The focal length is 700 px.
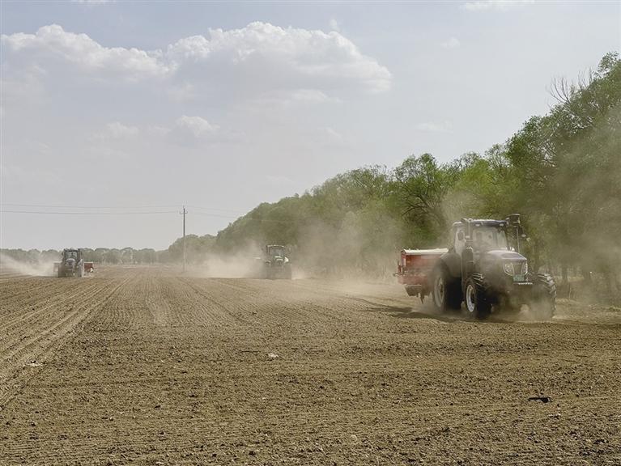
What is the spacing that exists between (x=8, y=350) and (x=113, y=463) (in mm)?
8041

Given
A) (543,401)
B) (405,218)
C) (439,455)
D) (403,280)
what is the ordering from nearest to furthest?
(439,455)
(543,401)
(403,280)
(405,218)

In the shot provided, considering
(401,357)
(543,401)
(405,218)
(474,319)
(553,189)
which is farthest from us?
(405,218)

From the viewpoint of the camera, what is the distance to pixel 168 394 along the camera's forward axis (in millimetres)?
8820

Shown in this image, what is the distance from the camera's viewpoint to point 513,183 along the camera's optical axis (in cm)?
3188

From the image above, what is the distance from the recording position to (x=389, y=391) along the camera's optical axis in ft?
29.3

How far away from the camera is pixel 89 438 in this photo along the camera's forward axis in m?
6.77

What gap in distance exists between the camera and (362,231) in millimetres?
54406

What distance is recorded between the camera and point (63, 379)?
32.3 ft

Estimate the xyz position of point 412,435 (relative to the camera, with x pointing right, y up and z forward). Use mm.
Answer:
(996, -1979, 6828)

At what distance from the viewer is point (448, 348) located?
12.6m

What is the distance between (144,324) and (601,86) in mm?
19679

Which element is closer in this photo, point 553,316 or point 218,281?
point 553,316

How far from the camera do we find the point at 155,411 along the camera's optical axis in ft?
26.0

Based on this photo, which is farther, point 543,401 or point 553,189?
point 553,189

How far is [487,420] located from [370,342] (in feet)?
19.9

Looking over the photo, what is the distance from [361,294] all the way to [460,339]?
54.3 feet

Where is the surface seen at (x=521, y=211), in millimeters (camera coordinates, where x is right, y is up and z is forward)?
(9303, 948, 30922)

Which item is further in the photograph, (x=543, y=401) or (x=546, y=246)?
(x=546, y=246)

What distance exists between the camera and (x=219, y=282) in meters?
44.2

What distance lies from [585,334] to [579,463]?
30.2 ft

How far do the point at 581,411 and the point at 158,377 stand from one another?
18.5 feet

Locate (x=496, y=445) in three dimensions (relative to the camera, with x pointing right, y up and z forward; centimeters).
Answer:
(172, -196, 645)
